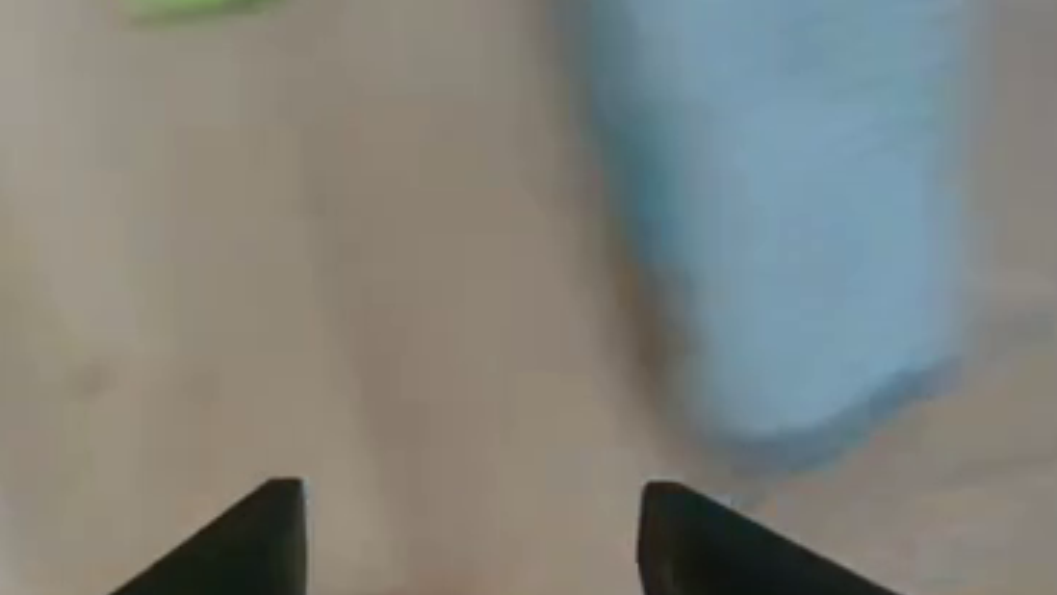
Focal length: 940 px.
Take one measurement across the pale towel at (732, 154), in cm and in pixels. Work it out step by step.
Physical size ≈ 9.7 cm
Opposite edges: (605, 154), (954, 154)
Apparent size = 954 - 605 = 349 px
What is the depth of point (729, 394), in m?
0.254
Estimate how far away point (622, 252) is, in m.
0.306
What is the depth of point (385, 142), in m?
0.304
